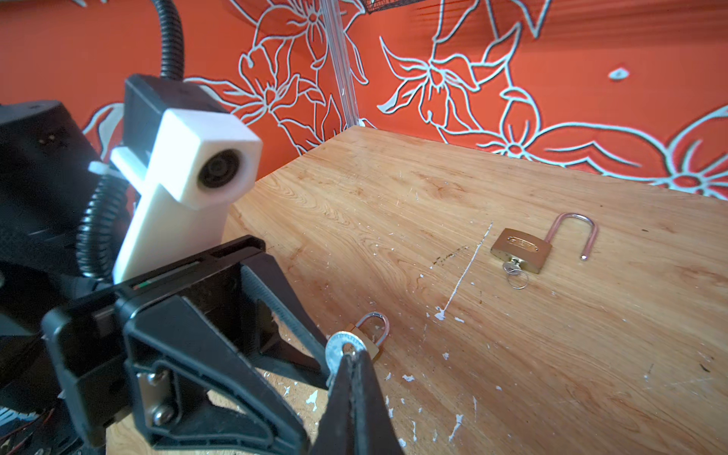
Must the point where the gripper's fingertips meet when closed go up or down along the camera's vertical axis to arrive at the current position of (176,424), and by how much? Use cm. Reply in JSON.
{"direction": "down", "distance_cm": 3.6}

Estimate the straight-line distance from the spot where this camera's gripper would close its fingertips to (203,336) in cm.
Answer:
6.2

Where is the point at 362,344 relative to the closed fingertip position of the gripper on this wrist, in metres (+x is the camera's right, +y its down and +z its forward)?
(0.004, -0.003, 0.010)

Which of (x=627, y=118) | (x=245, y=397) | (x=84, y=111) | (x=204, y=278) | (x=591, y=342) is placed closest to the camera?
(x=245, y=397)

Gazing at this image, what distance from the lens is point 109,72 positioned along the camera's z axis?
483 mm

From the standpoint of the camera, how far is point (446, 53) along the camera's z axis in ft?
1.767

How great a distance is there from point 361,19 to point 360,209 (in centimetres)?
49.0

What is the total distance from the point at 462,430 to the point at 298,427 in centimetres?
19.7

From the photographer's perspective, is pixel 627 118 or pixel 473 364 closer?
pixel 473 364

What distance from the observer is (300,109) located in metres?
0.752

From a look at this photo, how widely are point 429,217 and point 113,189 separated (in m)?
0.393

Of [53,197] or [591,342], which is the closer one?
[53,197]

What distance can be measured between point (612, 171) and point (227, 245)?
0.584 meters

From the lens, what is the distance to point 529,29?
0.420 meters

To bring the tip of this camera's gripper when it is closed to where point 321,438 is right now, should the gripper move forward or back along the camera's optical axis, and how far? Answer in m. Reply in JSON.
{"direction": "back", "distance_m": 0.035}

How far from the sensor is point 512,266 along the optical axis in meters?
0.320

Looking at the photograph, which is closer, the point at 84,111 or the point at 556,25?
the point at 556,25

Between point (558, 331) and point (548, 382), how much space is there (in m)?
0.054

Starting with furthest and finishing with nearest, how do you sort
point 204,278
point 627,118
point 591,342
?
point 627,118 → point 591,342 → point 204,278

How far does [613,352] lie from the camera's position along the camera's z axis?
239 mm

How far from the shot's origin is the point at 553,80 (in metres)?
0.428

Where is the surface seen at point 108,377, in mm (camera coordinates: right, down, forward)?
(-106, 64, 110)

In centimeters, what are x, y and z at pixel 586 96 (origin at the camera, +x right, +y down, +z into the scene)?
(36.9, -18.3, 40.6)

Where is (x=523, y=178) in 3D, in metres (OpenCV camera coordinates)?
(0.298, -0.069, 0.452)

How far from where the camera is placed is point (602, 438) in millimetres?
199

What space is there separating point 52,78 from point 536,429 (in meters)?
0.815

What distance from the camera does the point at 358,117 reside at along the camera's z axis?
0.854m
